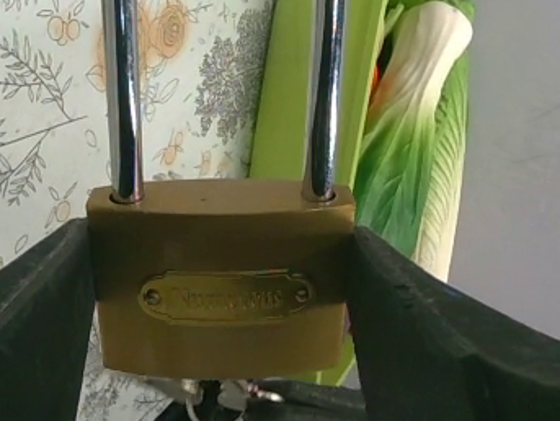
How much more remote from the camera is the spot at (80, 46) than the spot at (498, 340)?
Answer: About 16.2 cm
Depth of the spot at (113, 126) from the viewer?
Answer: About 12.8 cm
Less than 74 cm from the camera: is that where the spot at (250, 110) is?
Answer: Yep
From the viewpoint of this shot, is the spot at (216, 43) under 20 cm away?
Answer: Nope
How far does the spot at (358, 412) lie from the point of view of this shot?
Answer: About 19.3 cm
